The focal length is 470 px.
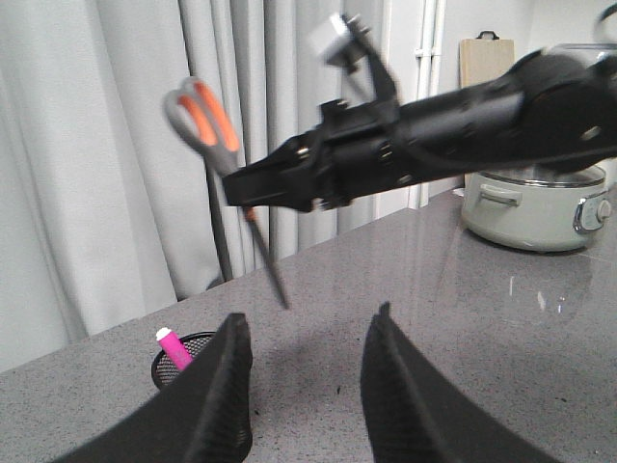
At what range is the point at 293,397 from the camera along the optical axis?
523mm

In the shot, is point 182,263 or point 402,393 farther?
point 182,263

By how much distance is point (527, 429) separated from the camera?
1.586 ft

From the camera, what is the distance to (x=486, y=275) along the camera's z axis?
79.3 centimetres

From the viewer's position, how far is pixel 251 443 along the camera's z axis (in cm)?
46.4

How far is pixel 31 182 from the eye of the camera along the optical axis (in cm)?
57.1

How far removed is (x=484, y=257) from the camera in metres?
0.860

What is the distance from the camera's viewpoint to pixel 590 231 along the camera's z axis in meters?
0.851

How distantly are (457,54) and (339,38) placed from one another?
0.925 meters

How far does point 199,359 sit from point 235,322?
0.64 inches

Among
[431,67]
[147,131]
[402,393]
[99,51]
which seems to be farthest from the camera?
[431,67]

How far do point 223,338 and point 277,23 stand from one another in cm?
74.0

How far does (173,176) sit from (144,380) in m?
0.290

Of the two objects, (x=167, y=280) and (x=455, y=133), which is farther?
(x=167, y=280)

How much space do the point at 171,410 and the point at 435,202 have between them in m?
1.127

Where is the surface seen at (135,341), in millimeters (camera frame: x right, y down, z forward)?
(-224, 167, 618)

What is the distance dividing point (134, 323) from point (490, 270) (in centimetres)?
56.9

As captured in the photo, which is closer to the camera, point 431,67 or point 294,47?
point 294,47

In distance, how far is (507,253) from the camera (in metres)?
0.872

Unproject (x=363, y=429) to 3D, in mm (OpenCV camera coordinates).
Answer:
(55, 218, 482)

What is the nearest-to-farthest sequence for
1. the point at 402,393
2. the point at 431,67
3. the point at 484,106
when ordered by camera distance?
the point at 402,393 → the point at 484,106 → the point at 431,67

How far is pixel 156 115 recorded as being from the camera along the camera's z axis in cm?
66.3

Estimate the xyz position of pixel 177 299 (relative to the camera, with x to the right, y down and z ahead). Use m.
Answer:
(-0.209, 0.138, 0.758)
